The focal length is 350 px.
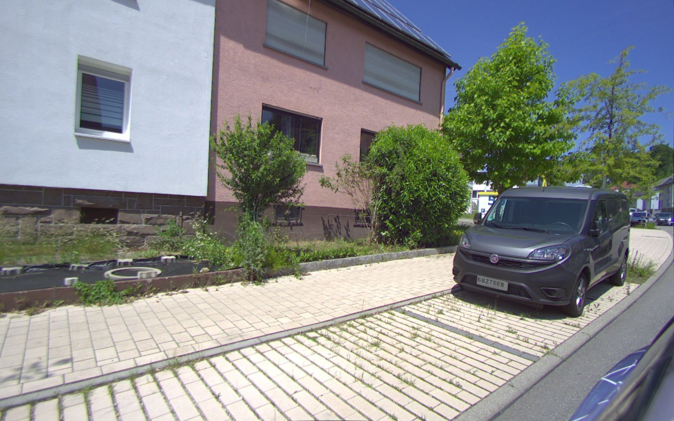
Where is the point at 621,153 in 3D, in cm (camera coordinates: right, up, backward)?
(681, 121, -821)

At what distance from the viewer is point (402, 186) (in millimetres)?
8872

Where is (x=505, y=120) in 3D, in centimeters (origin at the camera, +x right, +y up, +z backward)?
(580, 277, -1167)

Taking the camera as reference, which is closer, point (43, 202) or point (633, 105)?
point (43, 202)

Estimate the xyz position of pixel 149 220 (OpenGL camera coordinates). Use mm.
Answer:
(-3883, -282, -7389)

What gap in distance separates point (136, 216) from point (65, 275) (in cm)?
206

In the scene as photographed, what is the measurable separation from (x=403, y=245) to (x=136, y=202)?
647cm

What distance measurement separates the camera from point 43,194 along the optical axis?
6.31 metres

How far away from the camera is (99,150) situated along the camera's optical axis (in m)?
6.71

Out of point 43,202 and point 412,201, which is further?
point 412,201

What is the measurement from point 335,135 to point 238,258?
559 cm

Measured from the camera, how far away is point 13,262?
213 inches

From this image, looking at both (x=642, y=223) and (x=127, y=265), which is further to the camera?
(x=642, y=223)

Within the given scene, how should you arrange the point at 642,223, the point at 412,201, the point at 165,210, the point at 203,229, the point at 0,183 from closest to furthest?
the point at 0,183 < the point at 165,210 < the point at 203,229 < the point at 412,201 < the point at 642,223

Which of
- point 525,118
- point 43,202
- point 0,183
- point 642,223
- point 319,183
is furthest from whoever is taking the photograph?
point 642,223

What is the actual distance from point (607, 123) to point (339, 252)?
24.5 ft

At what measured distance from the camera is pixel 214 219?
8293 millimetres

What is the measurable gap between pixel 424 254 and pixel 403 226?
862 mm

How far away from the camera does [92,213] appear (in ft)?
22.8

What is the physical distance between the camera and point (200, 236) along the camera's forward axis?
6.79 metres

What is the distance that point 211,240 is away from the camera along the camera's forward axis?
6629mm

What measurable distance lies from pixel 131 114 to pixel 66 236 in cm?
255

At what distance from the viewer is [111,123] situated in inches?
282
